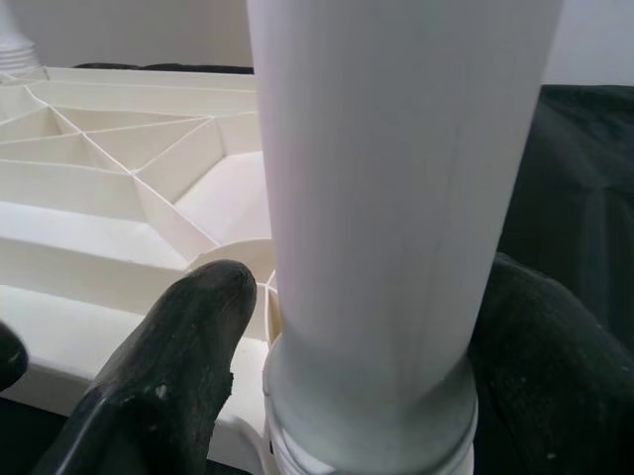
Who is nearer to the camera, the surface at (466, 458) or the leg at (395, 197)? the leg at (395, 197)
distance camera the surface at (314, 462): 0.080m or so.
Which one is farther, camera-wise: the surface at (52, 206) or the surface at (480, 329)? The surface at (52, 206) is deeper.
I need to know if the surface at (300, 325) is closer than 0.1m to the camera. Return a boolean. True
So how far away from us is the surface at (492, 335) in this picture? Maybe 0.074m.
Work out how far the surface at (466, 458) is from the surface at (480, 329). Around 0.028m.
